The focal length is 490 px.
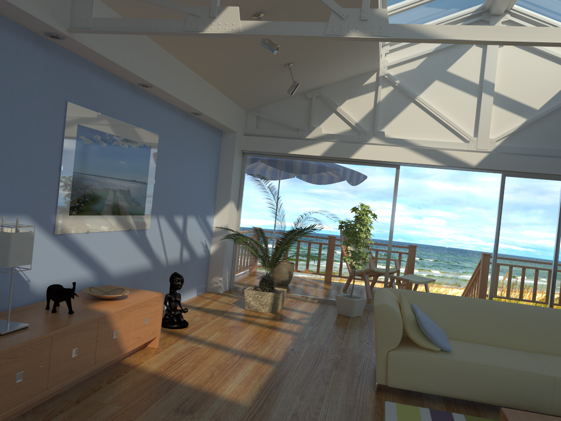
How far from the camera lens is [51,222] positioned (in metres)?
3.38

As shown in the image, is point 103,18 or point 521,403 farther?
point 521,403

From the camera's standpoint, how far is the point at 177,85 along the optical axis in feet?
15.3

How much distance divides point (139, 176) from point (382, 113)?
11.6 feet

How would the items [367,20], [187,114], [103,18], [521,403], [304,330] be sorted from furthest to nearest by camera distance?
1. [187,114]
2. [304,330]
3. [521,403]
4. [103,18]
5. [367,20]

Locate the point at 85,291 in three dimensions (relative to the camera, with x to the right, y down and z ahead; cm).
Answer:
(-142, 59, 353)

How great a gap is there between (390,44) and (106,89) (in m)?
4.14

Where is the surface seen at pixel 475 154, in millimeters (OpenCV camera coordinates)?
(2499, -714, 6234)

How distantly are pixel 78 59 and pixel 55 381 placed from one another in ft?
7.16

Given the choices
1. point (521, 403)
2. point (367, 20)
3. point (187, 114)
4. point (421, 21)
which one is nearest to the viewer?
point (367, 20)

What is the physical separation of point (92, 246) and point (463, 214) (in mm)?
10651

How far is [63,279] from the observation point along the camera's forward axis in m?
3.58

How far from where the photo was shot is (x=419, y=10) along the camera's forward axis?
5786 millimetres

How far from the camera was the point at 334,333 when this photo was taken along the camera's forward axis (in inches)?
201

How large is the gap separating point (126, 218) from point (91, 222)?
1.74 ft

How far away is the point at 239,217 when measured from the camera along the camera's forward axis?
22.9 feet

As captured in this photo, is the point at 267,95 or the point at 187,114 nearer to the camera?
the point at 187,114

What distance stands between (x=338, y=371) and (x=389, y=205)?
3.18m

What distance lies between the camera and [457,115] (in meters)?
6.38

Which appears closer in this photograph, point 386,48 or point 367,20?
point 367,20

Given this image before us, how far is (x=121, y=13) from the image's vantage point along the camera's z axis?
11.7 feet

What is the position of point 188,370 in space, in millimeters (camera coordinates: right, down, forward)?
(-677, 1175, 3562)

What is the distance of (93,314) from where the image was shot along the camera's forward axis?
122 inches
